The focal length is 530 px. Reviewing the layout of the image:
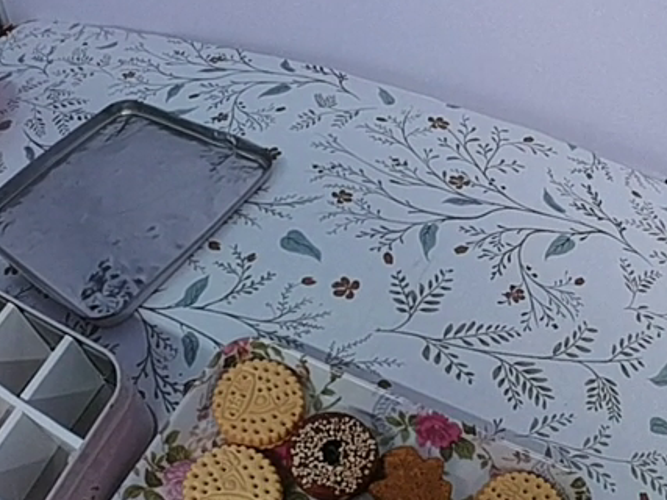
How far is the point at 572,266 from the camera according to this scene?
340 mm

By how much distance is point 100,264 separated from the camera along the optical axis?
331 mm

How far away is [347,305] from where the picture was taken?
31.7 cm

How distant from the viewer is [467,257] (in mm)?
344

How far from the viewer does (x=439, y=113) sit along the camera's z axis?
452mm

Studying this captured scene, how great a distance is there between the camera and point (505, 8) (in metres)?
0.39

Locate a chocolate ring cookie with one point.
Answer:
(336, 453)

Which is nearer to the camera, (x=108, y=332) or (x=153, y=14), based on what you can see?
(x=108, y=332)

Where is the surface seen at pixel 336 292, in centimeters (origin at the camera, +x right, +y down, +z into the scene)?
(0.2, 2.6, 32.3)

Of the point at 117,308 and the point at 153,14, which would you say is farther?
the point at 153,14

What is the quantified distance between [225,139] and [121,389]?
0.25 meters

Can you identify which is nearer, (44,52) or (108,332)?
(108,332)

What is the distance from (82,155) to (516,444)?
39.1cm

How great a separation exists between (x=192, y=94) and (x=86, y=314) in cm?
25.4

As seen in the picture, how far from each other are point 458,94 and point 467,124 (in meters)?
0.04

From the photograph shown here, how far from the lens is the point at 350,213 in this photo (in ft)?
1.21

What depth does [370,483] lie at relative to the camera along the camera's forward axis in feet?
0.76

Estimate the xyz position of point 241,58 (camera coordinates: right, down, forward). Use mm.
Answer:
(-92, -196, 515)
